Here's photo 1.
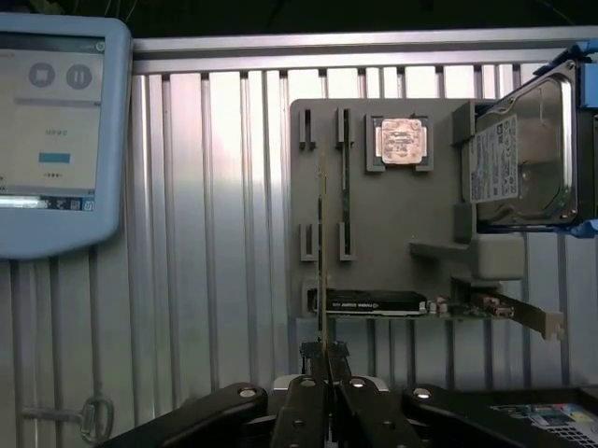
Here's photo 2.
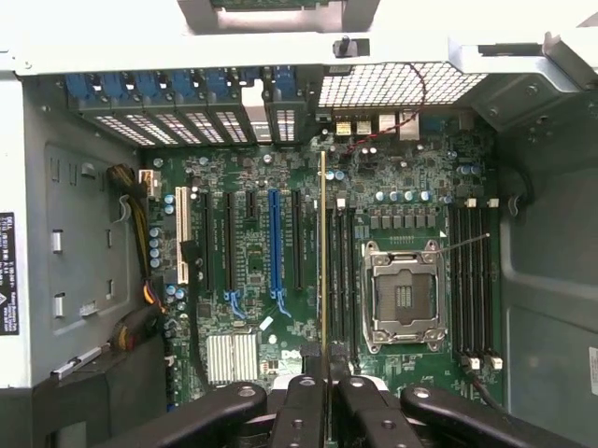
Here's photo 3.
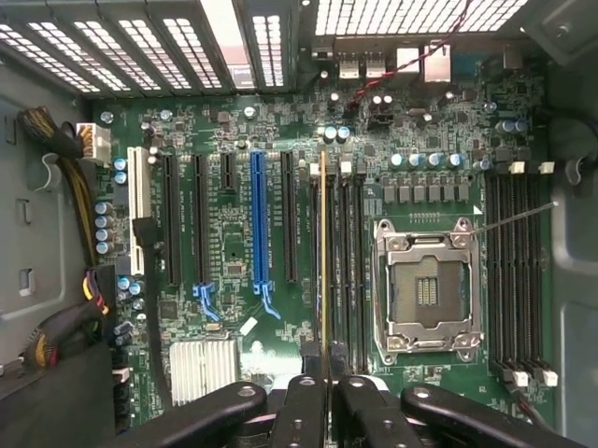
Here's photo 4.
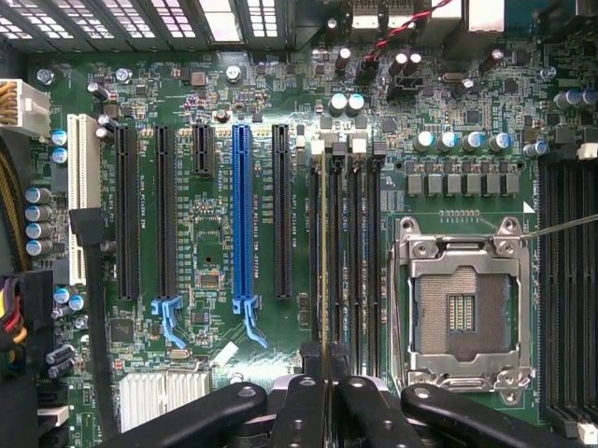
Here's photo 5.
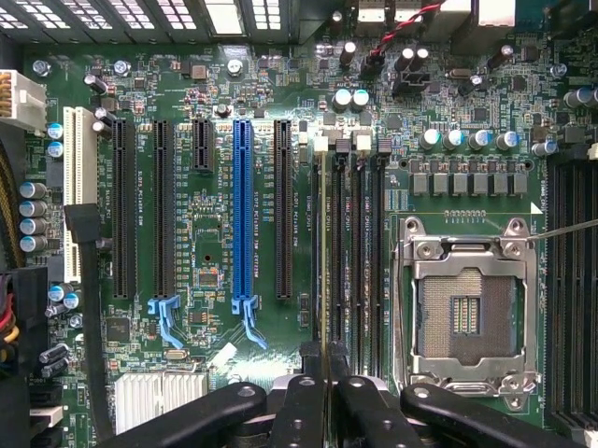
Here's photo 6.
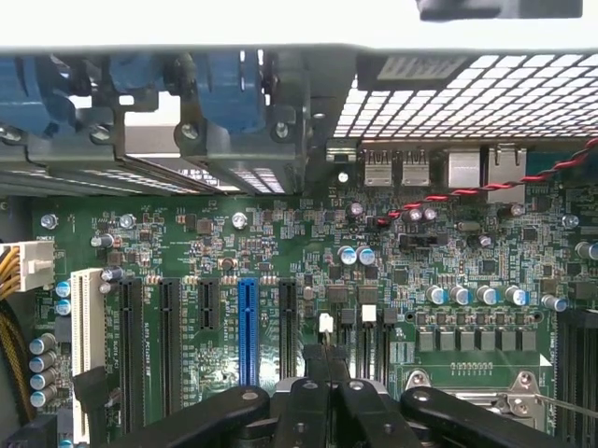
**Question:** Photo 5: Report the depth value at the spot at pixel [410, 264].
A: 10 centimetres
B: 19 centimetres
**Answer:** B: 19 centimetres

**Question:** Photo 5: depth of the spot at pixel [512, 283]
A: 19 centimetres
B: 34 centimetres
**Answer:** A: 19 centimetres

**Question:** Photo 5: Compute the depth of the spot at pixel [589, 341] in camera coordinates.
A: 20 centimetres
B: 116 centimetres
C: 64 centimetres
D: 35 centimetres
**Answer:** A: 20 centimetres

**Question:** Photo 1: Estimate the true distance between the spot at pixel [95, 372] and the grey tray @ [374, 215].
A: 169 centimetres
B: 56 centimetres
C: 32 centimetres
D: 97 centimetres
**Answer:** C: 32 centimetres

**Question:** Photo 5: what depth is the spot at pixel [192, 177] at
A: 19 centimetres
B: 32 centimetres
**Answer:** A: 19 centimetres

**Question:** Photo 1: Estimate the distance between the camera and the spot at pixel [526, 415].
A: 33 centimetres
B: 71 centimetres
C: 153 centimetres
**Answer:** A: 33 centimetres

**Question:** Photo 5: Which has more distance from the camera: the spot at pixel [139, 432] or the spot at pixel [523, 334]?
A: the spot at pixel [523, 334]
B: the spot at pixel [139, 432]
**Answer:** A: the spot at pixel [523, 334]

